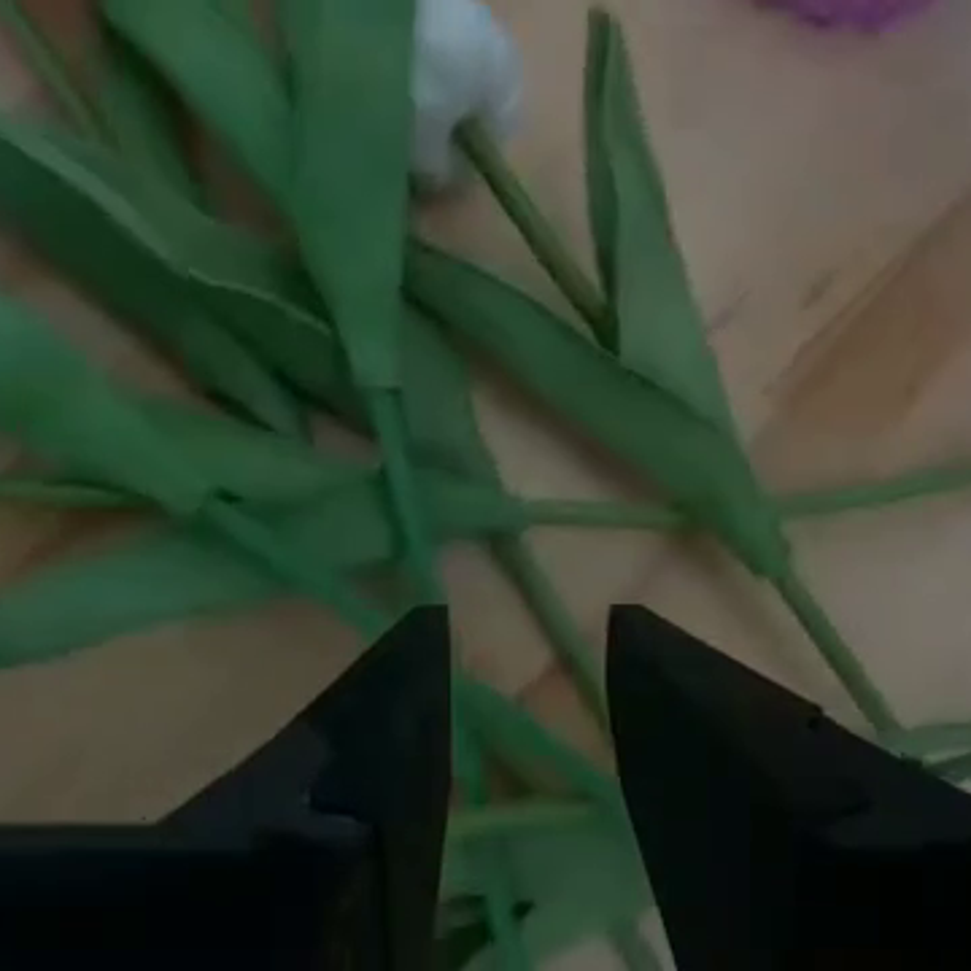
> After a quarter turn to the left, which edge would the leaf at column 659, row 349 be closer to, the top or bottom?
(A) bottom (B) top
(B) top
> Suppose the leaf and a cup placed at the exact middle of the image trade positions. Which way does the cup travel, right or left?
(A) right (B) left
(A) right
